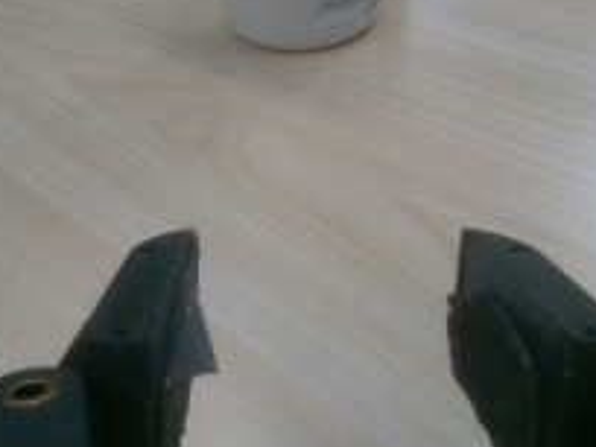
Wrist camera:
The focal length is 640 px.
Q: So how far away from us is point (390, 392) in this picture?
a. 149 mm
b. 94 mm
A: a
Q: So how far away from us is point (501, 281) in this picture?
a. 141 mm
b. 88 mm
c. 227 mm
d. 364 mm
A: b
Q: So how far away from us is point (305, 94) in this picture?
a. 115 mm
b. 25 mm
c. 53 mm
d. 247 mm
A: d
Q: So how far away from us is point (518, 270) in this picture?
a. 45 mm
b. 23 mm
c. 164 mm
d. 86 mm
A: d
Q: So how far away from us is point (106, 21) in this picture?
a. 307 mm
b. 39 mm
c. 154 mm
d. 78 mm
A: a
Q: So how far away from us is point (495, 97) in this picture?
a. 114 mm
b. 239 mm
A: b
